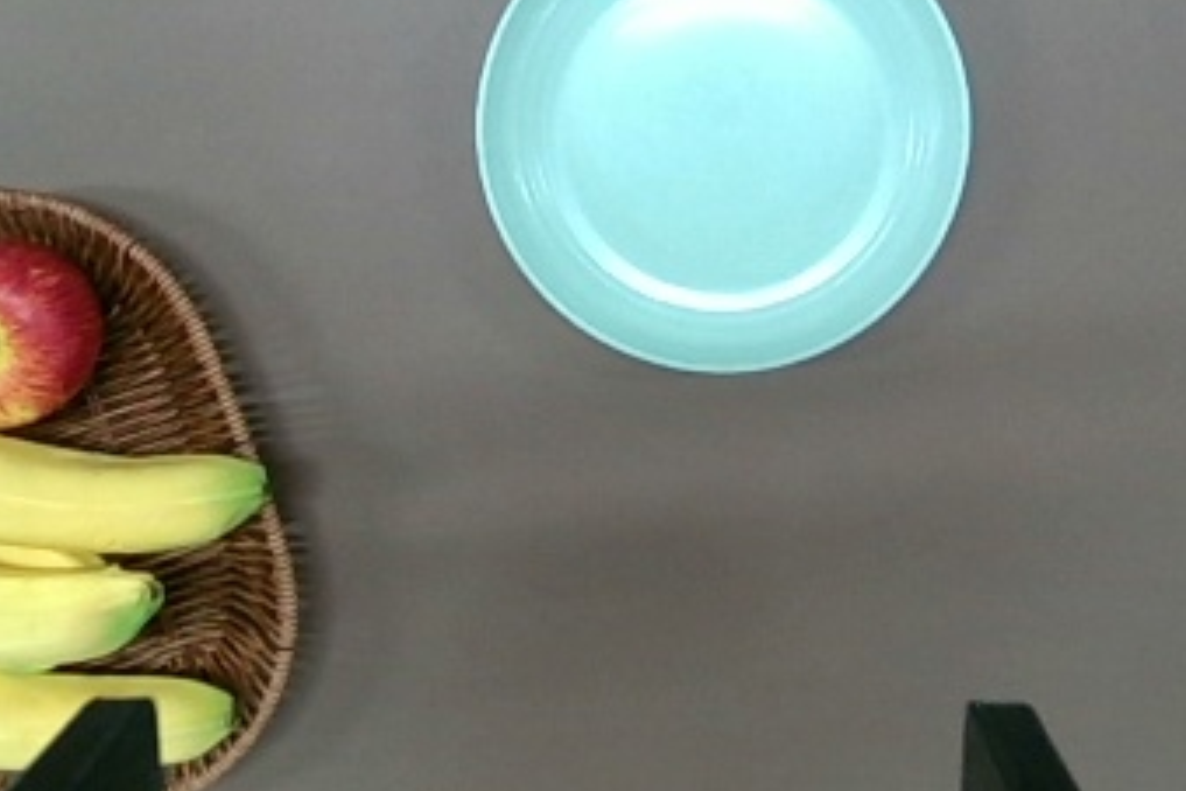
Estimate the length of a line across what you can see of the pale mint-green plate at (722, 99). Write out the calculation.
Actual span ≈ 19.7 cm
Edges: (477, 127), (967, 127)
Span in the image = 967 - 477 = 490 px
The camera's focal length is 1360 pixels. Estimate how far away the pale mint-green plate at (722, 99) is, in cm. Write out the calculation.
Depth = focal length × actual span / span in the image = 1360 × 19.7 / 490 = 54.7 cm
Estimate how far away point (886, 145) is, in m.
0.559
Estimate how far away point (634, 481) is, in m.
0.585
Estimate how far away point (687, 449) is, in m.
0.583
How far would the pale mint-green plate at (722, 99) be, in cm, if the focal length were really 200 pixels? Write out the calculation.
Depth = focal length × actual span / span in the image = 200 × 19.7 / 490 = 8.0 cm
